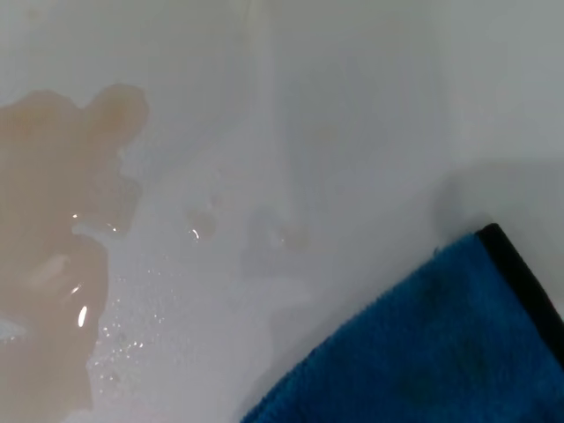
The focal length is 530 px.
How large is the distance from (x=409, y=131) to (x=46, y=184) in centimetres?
14.7

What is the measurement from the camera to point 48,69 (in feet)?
0.70

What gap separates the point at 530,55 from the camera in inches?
7.92

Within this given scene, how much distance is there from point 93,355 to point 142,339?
0.02 meters

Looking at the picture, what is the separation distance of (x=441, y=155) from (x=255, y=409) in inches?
4.98

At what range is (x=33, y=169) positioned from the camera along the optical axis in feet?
0.71

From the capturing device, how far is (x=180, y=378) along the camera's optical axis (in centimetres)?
21.6

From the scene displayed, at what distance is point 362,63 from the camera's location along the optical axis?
20.6cm

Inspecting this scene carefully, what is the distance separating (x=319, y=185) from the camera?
21.4 cm

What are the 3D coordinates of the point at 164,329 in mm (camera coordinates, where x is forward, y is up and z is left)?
(216, -47, 50)

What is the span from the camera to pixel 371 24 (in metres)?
0.20

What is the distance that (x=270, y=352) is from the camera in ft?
0.71

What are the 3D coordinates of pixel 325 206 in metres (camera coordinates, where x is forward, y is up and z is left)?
(0.214, 0.002, -0.015)

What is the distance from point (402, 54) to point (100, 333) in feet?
0.53

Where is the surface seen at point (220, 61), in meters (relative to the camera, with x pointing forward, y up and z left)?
(0.208, 0.059, 0.026)

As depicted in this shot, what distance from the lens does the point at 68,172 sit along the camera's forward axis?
21.7 centimetres

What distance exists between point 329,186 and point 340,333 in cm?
6.0

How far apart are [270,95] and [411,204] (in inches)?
2.78
